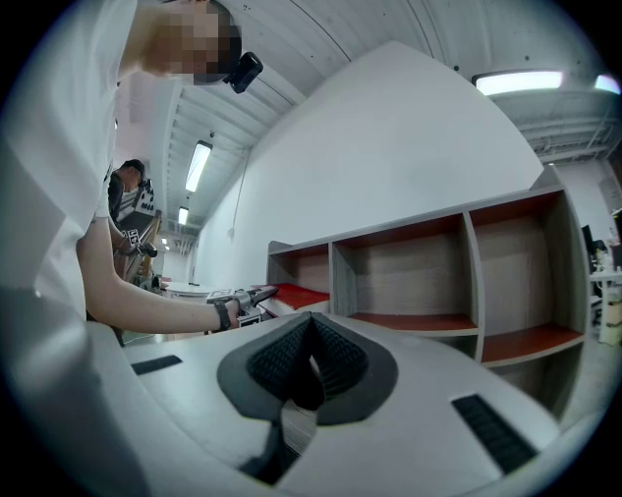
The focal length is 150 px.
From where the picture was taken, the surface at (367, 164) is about 52 centimetres away.
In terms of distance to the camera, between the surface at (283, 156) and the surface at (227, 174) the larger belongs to the surface at (227, 174).
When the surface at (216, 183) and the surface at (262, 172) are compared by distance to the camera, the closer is the surface at (262, 172).
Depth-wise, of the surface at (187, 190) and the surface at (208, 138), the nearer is the surface at (208, 138).
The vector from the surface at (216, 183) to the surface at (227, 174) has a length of 46 centimetres.
